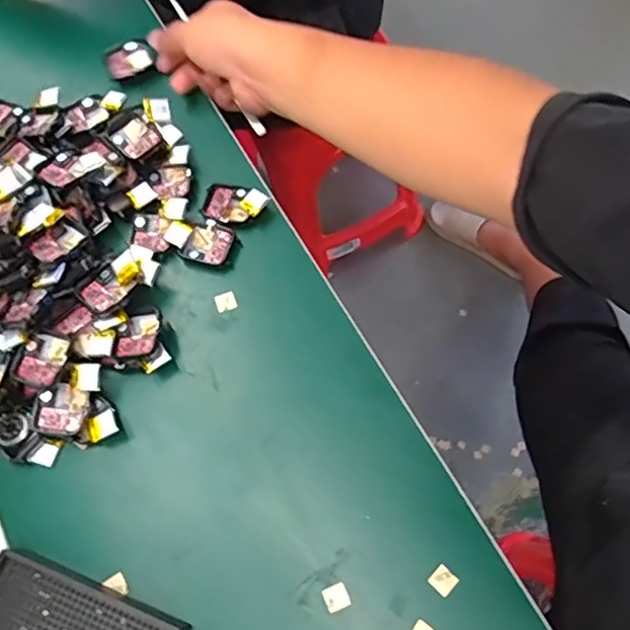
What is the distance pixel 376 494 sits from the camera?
0.401 metres

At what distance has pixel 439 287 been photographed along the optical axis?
1247 mm

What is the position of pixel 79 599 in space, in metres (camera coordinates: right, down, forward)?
(-0.157, 0.191, 0.377)

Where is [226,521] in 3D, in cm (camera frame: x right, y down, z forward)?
(-6.4, 15.0, 40.6)

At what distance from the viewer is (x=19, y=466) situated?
0.428 metres

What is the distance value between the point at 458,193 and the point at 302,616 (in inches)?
12.57

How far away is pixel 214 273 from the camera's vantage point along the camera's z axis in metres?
0.482

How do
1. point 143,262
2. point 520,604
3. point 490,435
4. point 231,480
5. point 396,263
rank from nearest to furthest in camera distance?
point 520,604 < point 231,480 < point 143,262 < point 490,435 < point 396,263

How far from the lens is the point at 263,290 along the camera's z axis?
47.5 cm

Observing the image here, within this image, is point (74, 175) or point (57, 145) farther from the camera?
point (57, 145)

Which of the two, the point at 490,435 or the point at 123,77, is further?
the point at 490,435

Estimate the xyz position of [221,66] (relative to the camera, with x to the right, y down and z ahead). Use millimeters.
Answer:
(-76, -205, 492)

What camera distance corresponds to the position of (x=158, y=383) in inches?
17.65

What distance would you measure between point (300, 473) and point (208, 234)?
0.215m

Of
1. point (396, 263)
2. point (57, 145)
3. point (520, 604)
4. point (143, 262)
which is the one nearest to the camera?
point (520, 604)

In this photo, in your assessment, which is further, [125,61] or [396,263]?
[396,263]

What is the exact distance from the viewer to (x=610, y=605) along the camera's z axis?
15.13 inches

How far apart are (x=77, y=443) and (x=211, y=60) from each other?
1.072 ft

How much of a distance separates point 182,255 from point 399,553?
0.956 ft

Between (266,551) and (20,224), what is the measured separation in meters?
0.305

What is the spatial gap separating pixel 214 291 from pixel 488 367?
88.5 centimetres

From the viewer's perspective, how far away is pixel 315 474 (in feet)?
1.354

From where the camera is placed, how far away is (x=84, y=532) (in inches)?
16.10
